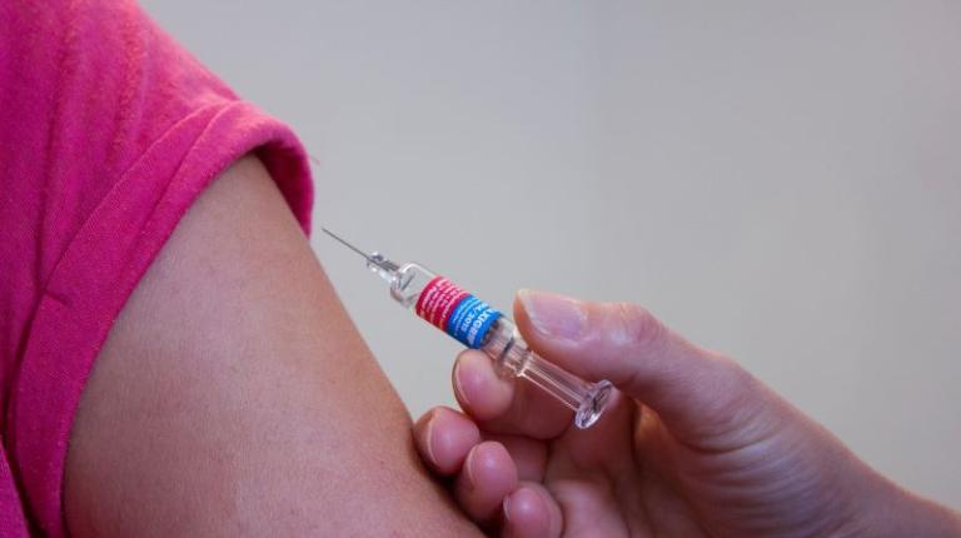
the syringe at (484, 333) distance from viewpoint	30 centimetres
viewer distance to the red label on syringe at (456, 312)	29 centimetres
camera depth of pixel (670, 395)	30 centimetres
